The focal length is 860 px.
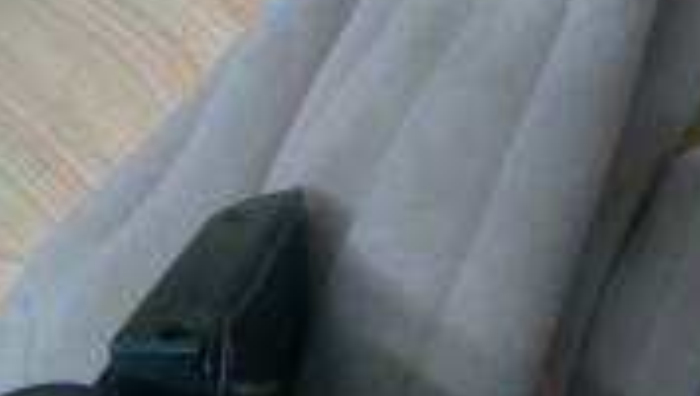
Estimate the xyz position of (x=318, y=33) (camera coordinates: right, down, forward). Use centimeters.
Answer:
(-0.4, -2.3, 12.2)

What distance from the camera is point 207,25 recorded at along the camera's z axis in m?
0.18

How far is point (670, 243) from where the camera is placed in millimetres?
91

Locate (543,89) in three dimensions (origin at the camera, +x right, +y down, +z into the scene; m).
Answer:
(0.020, -0.011, 0.088)

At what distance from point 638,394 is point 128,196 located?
8.9 centimetres

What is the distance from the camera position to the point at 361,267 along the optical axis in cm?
9.2

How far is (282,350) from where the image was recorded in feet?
0.29

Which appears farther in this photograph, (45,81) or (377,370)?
(45,81)

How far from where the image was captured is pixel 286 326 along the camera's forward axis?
0.295 ft

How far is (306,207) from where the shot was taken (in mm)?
100

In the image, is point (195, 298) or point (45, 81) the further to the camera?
point (45, 81)

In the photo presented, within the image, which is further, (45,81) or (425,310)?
(45,81)

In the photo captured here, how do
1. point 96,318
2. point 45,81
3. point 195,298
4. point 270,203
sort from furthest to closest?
1. point 45,81
2. point 96,318
3. point 270,203
4. point 195,298

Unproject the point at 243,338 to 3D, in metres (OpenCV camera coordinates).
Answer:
(-0.009, 0.012, 0.076)

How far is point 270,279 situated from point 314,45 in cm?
4.7

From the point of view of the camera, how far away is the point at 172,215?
0.13 metres

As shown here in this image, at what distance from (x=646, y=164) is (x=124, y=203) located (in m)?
0.08

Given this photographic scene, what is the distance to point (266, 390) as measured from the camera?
8.3 cm

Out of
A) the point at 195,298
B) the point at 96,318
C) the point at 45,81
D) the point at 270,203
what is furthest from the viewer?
the point at 45,81

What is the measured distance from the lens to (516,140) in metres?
0.09

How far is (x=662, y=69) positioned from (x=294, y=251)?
0.05 metres

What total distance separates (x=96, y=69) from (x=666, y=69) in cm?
13.2

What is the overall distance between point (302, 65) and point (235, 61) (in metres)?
0.01
